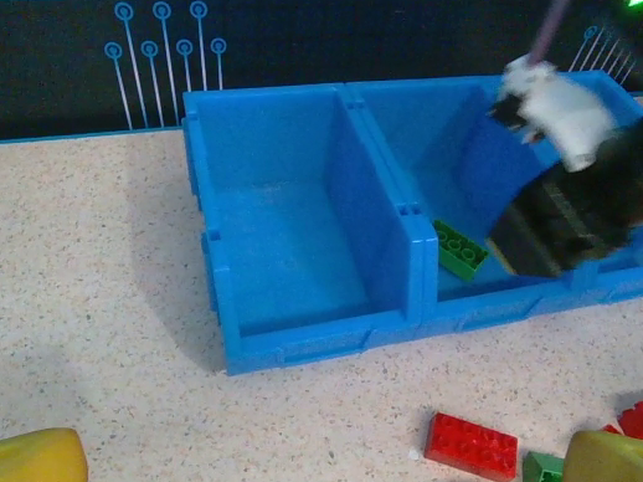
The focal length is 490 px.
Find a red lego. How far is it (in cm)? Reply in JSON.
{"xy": [459, 444], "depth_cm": 35.9}
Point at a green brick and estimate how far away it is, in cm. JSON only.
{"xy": [543, 468], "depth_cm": 34.5}
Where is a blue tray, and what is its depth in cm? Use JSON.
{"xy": [322, 183], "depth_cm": 52.8}
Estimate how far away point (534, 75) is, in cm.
31.2
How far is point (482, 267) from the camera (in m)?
0.486
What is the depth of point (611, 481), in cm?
7.9
